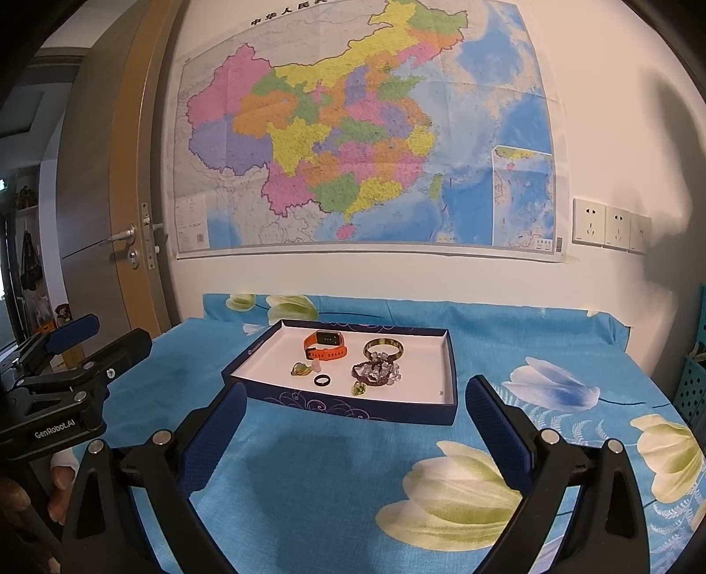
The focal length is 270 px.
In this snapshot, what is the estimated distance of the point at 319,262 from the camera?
1.763ft

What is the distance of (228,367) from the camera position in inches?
13.27

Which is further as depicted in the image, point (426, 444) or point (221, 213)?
point (221, 213)

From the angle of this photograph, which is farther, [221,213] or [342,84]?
[221,213]

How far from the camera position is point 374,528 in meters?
0.160

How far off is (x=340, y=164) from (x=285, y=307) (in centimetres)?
31.3

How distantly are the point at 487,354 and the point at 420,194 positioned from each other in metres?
0.296

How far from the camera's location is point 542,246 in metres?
0.410

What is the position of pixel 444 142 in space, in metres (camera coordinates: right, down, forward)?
(0.159, -0.287, 0.396)

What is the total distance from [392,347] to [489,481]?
10.77 inches

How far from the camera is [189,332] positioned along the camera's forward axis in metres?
0.497

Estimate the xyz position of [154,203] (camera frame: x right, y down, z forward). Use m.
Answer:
(-0.579, -0.294, 0.583)

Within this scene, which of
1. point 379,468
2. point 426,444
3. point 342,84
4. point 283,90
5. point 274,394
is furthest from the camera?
point 283,90

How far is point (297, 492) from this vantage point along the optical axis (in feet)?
0.639

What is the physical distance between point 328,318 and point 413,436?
0.324 metres

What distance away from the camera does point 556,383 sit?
0.291m

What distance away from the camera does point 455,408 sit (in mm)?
253
